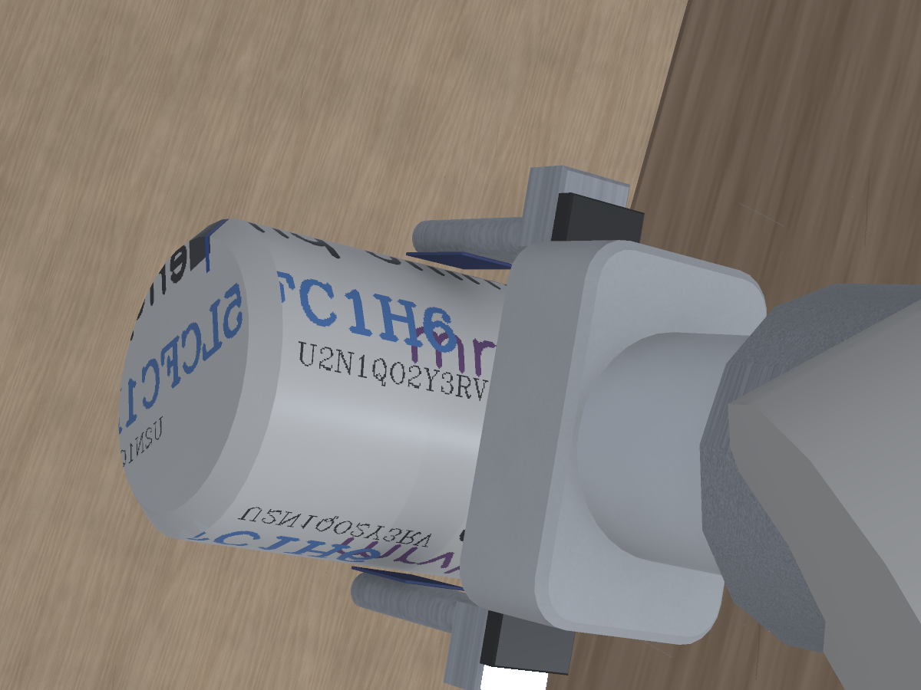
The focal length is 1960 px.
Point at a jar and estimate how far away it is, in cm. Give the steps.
Position in the image: (308, 399)
Opposite edges: (279, 553), (328, 241)
Apparent size = sqrt((328 - 279)^2 + (553 - 241)^2) = 316 px
Real size ≈ 8.1 cm
Depth = focal length * real size / apparent size = 1960 * 8.1 / 316 = 50.2 cm
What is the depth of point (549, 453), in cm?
42.3
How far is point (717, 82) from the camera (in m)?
0.884
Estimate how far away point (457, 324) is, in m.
0.505
